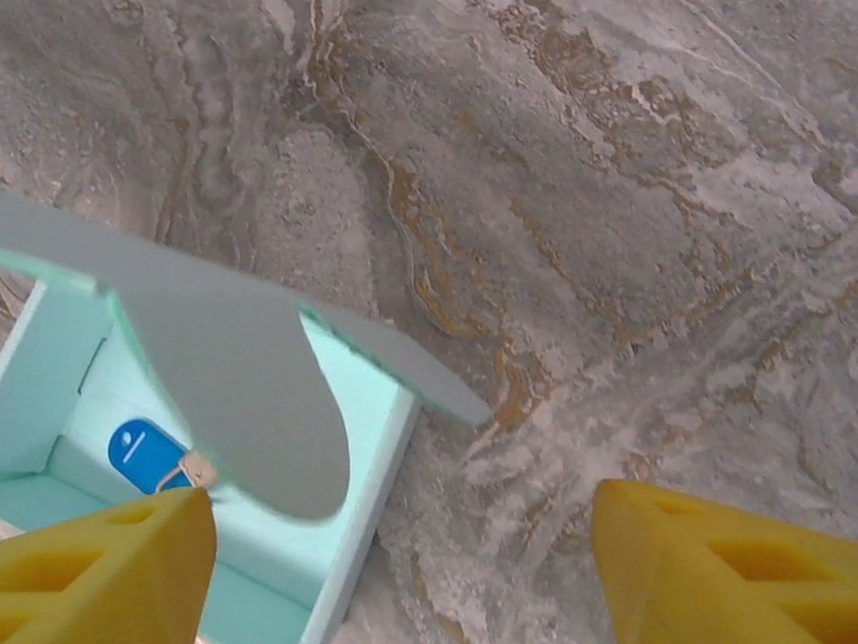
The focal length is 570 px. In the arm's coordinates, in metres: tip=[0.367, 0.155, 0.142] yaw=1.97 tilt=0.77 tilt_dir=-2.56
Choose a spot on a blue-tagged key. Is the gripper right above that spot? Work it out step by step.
Blue-tagged key: pixel (145, 455)
Where the gripper would land: (462, 493)
Gap right in the image ≈ -0.132 m
Gap up in the image ≈ 0.018 m
Image right, in the arm's axes = (cos(yaw), sin(yaw)) = (cos(1.97), sin(1.97)) = (-0.389, 0.921)
Image up, in the arm's axes = (-sin(yaw), cos(yaw)) = (-0.921, -0.389)
Move = gap right × image right + gap up × image up = -0.132 × (-0.389, 0.921) + 0.018 × (-0.921, -0.389) = (0.035, -0.129) m
Goal = tip + move = (0.367, 0.155) + (0.035, -0.129) = (0.402, 0.026) m
Length of the move = √(0.035² + (-0.129)²) = 0.134 m
Lined up (within 0.02 m)? 0.134 ≥ 0.02, so no
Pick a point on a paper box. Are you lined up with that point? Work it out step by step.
Paper box: pixel (97, 355)
Where the gripper would land: (462, 493)
Gap right in the image ≈ -0.160 m
Gap up in the image ≈ 0.062 m
Image right, in the arm's axes = (cos(yaw), sin(yaw)) = (cos(1.97), sin(1.97)) = (-0.389, 0.921)
Image up, in the arm's axes = (-sin(yaw), cos(yaw)) = (-0.921, -0.389)
Move = gap right × image right + gap up × image up = -0.160 × (-0.389, 0.921) + 0.062 × (-0.921, -0.389) = (0.005, -0.171) m
Goal = tip + move = (0.367, 0.155) + (0.005, -0.171) = (0.372, -0.016) m
Length of the move = √(0.005² + (-0.171)²) = 0.171 m
Lined up (within 0.02 m)? 0.171 ≥ 0.02, so no
